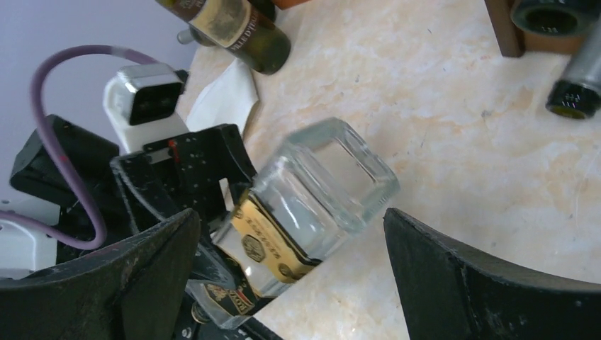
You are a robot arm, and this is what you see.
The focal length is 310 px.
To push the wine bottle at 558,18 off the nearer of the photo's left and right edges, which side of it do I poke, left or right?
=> left
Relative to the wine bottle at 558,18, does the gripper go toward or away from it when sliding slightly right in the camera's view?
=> toward
